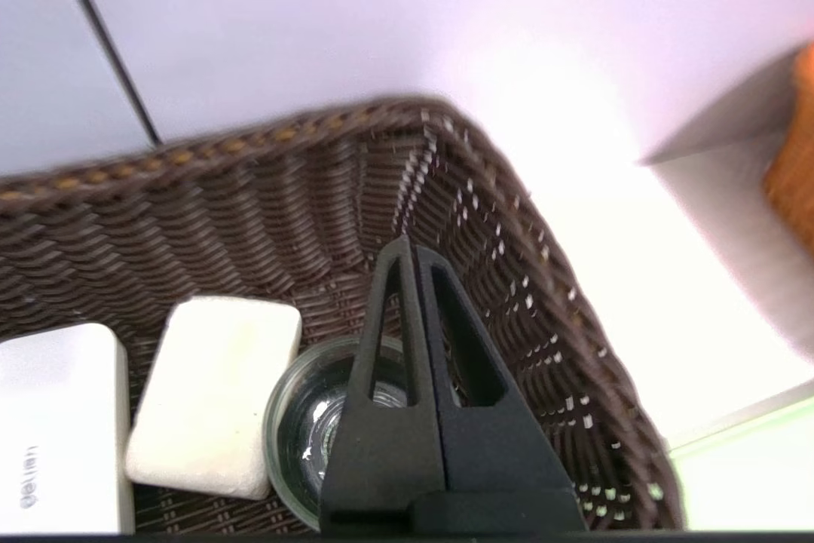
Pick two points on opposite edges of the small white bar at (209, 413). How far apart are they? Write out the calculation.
True size ~ 8.4 cm
Endpoints: (194, 491), (233, 297)
Apparent size = sqrt((233 - 194)**2 + (491 - 297)**2) = 198 px
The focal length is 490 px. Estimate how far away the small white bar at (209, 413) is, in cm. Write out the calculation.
Depth = focal length * true size / apparent size = 490 * 8.4 / 198 = 20.8 cm
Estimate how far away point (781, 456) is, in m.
0.245
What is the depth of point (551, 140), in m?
0.274
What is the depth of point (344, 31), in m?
0.174
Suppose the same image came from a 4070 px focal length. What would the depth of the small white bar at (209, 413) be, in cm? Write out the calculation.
Depth = focal length * true size / apparent size = 4070 * 8.4 / 198 = 172.7 cm
